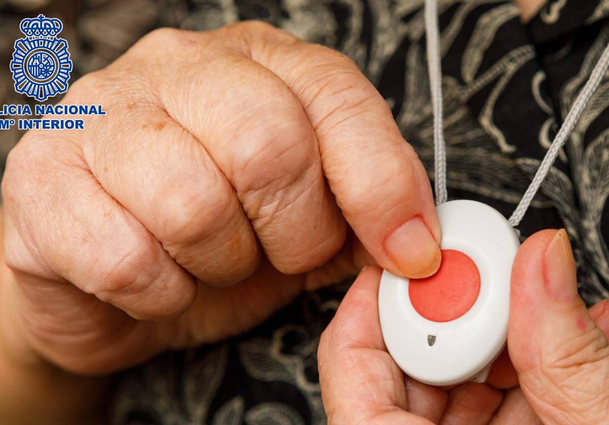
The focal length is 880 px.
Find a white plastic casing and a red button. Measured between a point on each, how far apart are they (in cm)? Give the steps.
White plastic casing: pixel (474, 325), depth ≈ 22.5 cm
Red button: pixel (446, 288), depth ≈ 23.7 cm
Gap in the image plane ≈ 1.0 cm
Depth gap = 23.7 - 22.5 = 1.2 cm
Distance = √(gap in the image plane² + depth gap²) = √(1.0² + 1.2²) = 1.6 cm
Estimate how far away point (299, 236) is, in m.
0.24
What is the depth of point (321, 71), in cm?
25.2
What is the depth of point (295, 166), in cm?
23.3
